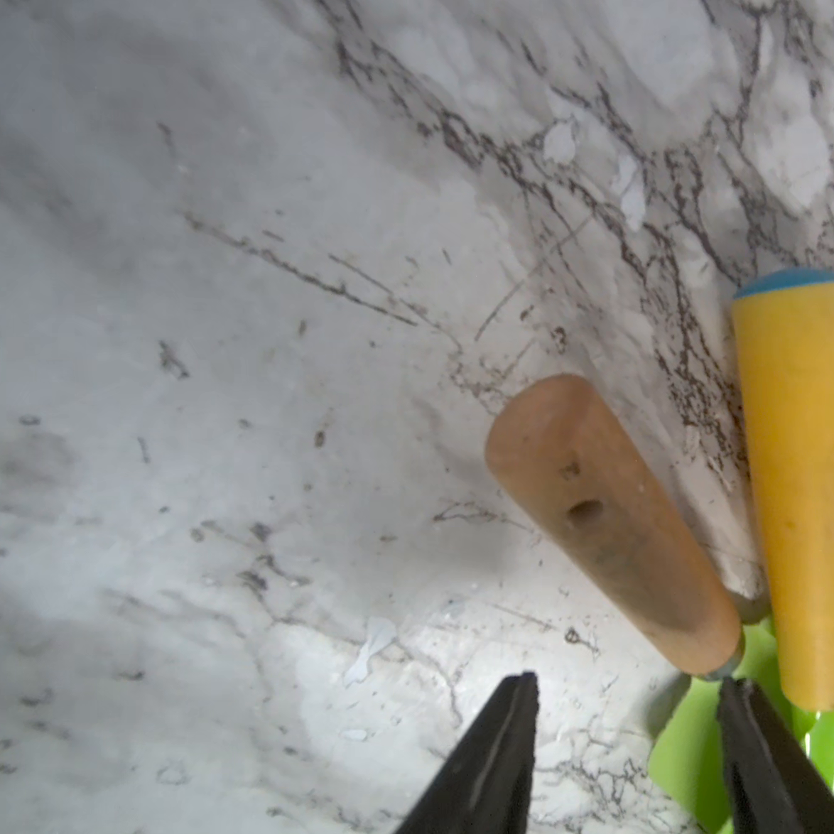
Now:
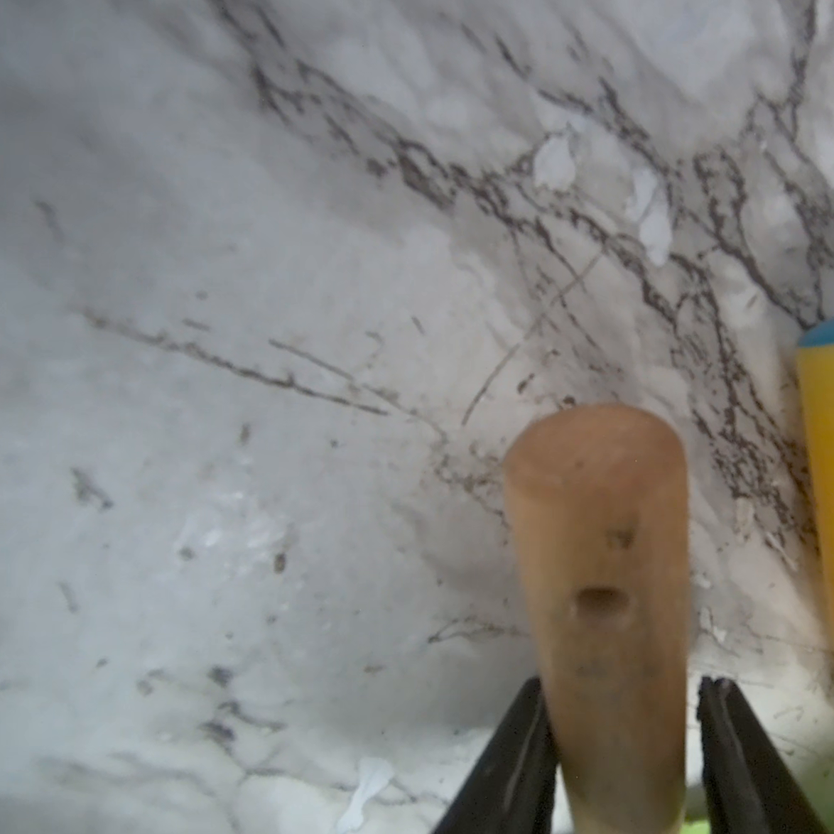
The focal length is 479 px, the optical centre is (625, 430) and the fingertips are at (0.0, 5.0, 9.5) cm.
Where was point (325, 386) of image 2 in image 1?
[369, 297]
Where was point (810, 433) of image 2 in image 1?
[742, 372]
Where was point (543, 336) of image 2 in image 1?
[542, 276]
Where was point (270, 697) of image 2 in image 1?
[300, 554]
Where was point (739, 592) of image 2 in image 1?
[686, 504]
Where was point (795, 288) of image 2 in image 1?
[737, 261]
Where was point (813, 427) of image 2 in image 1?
[743, 364]
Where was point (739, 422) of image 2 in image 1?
[691, 363]
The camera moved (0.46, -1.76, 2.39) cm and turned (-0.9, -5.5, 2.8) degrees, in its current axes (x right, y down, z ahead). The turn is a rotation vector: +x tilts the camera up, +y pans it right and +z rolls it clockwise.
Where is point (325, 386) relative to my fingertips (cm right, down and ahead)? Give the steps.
In image 1: (369, 297)
Lens distortion: small
Corrected for the turn = (369, 297) rotated by (0.9, 5.5, -2.8) degrees = (418, 306)
Shift in x = 418 - 325 = 93 px
Pixels from centre = 418 - 625 = -207 px
Depth = (focal length * move right - pixels from centre * move ahead) / shift = (479 * 0.46 - (-207) * 2.39) / 93 = (220.34 - (-494.73)) / 93 = 715.07 / 93 = 7.7 cm
Right of the camera = (x - centre x) * depth / focal length = (325 - 625) * 7.7 / 479 = -4.8 cm
Down from the camera = (y - centre y) * depth / focal length = (386 - 430) * 7.7 / 479 = -0.7 cm
From the fingertips = (right, down, depth) - fingertips = (-4.8, -0.7, 7.7) - (0.0, 5.0, 9.5) = (-4.8, -5.7, -1.8) cm
Between the fingers? no
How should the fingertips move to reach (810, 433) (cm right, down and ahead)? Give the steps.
In image 1: (742, 372)
Lens distortion: small
Corrected for the turn = (742, 372) rotated by (0.9, 5.5, -2.8) degrees = (789, 356)
Shift in y = 356 - 433 = -77 px
Pixels from centre = 356 - 430 = -74 px
Depth = (focal length * move down - pixels from centre * move ahead) / shift = (479 * (-1.76) - (-74) * 2.39) / (-77) = (-843.04 - (-176.86)) / (-77) = -666.18 / (-77) = 8.7 cm
Right of the camera = (x - centre x) * depth / focal length = (810 - 625) * 8.7 / 479 = 3.4 cm
Down from the camera = (y - centre y) * depth / focal length = (433 - 430) * 8.7 / 479 = 0.1 cm
From the fingertips = (right, down, depth) - fingertips = (3.4, 0.1, 8.7) - (0.0, 5.0, 9.5) = (3.4, -4.9, -0.8) cm
Between the fingers? no
